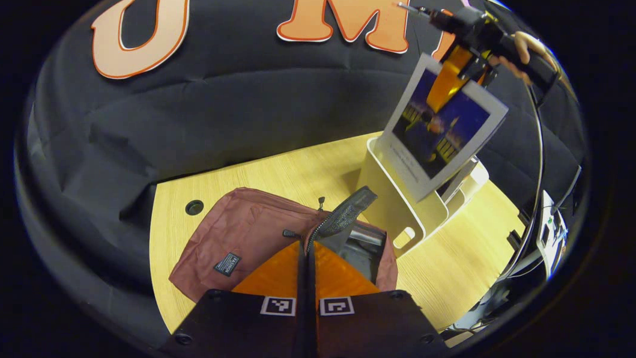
[request] Of the two, the point at x=272, y=276 and the point at x=188, y=226, which one is farther back?
[reply] the point at x=188, y=226
[request] Q: distance between the point at x=203, y=175 and the point at x=272, y=276?
[reply] 564 mm
[request] what's the real distance the point at x=217, y=92 to the point at x=245, y=86
[reply] 64 mm
[request] Need the farther of the point at x=344, y=270 and the point at x=217, y=92 from the camera.
[reply] the point at x=217, y=92
[request] Which one is deeper in the image, the point at x=423, y=82 or the point at x=245, y=86?
[reply] the point at x=245, y=86
[request] Guess how far the point at x=203, y=175 is from the lens.
[reply] 538 mm
[request] What is the direct line distance between the point at x=344, y=270 and the point at x=188, y=226?
[reply] 476 mm
